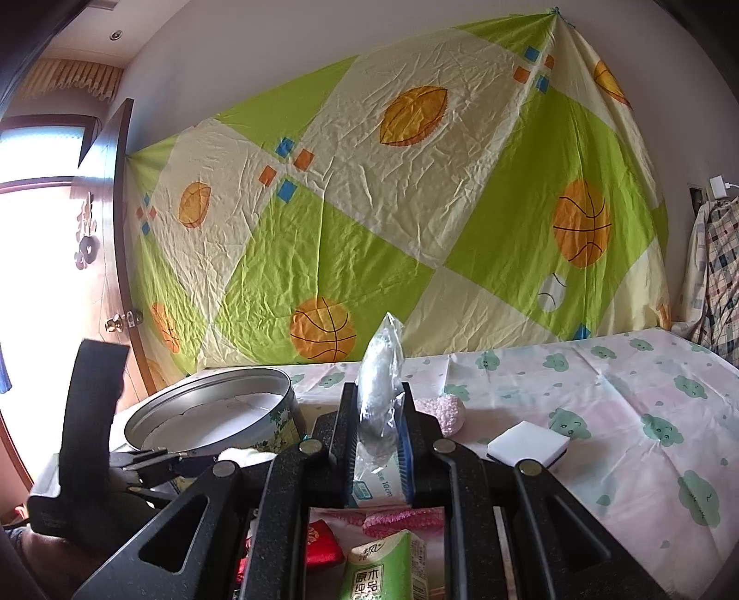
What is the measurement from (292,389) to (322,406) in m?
0.093

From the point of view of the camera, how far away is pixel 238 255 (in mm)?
577

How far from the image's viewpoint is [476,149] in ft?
1.344

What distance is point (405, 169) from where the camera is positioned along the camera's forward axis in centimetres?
45.0

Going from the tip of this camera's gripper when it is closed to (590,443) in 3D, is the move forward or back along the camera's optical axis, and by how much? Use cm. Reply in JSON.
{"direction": "forward", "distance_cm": 6.6}

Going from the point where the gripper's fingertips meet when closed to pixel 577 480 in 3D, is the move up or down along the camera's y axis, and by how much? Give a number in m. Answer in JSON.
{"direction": "down", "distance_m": 0.100}

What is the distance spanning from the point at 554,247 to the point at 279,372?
51.4 cm

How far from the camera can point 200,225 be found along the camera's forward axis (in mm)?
591

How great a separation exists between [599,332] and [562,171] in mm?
313

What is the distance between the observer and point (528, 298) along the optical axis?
46.6 cm

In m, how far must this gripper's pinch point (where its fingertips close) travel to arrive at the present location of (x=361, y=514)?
0.132

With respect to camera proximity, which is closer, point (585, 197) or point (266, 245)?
point (585, 197)

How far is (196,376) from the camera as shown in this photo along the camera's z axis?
0.687 m

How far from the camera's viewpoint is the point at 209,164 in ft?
1.799

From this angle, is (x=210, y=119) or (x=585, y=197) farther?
(x=210, y=119)

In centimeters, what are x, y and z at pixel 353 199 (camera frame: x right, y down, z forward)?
(-3.6, -21.6, 48.6)

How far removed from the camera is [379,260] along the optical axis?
0.503 m

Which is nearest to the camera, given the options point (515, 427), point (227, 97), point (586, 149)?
point (515, 427)

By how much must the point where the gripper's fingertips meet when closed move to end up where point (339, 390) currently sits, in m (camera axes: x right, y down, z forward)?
(-0.058, 0.087, 0.343)

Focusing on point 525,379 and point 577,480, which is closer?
point 577,480

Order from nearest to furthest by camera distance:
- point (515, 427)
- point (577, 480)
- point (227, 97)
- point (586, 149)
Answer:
point (577, 480), point (515, 427), point (586, 149), point (227, 97)

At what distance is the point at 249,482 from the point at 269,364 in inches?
24.77

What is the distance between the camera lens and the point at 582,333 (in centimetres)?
44.1

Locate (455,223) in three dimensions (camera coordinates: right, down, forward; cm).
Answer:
(14.1, -16.1, 45.4)

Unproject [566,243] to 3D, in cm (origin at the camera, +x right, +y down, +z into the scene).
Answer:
(35.1, -13.4, 41.3)

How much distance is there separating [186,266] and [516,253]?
0.775m

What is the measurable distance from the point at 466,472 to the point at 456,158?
1.631 ft
